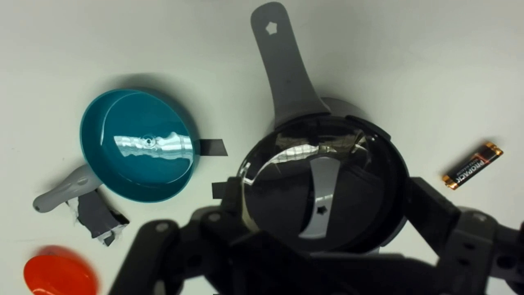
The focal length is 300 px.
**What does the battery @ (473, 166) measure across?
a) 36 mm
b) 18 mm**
b

